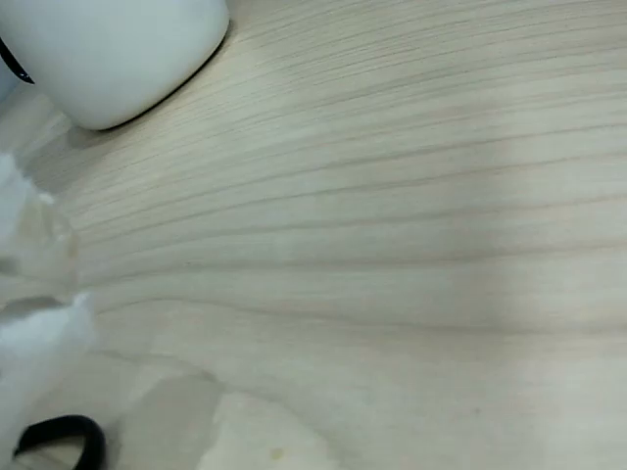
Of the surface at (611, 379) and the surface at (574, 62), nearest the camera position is the surface at (611, 379).
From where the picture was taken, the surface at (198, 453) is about 3.3 inches away.
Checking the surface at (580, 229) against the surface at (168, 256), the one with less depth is the surface at (580, 229).
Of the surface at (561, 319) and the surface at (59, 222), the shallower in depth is the surface at (561, 319).
